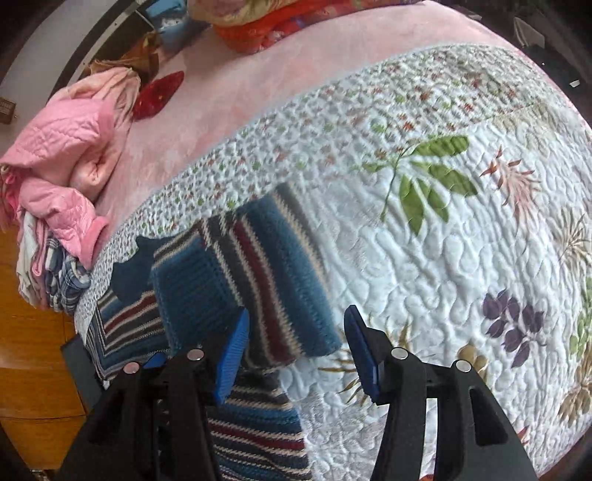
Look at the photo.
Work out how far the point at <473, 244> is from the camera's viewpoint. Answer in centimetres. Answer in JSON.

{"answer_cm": 15.9}

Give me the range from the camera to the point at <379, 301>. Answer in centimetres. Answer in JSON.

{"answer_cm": 18.7}

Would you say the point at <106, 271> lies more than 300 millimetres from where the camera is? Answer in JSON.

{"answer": true}

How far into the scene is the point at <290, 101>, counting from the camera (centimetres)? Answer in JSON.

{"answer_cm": 27.1}

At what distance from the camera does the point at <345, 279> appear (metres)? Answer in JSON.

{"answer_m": 0.201}

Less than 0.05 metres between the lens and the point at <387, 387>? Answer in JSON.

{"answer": false}

